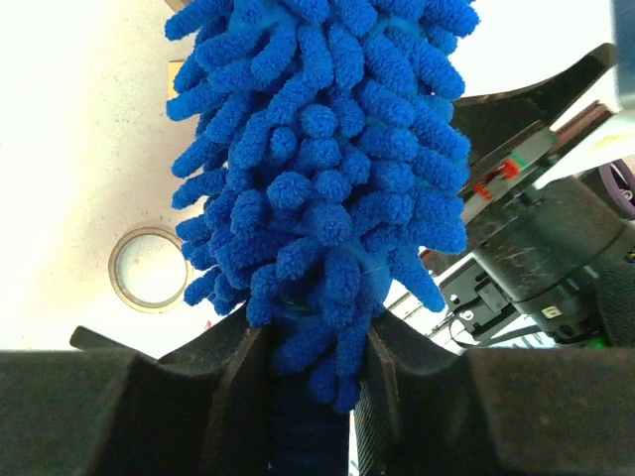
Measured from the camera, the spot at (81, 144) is 40.4cm away.
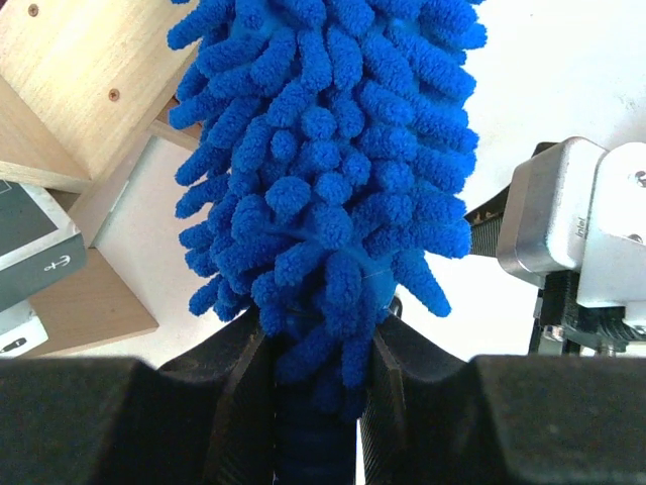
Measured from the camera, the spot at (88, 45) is 26.0cm away.
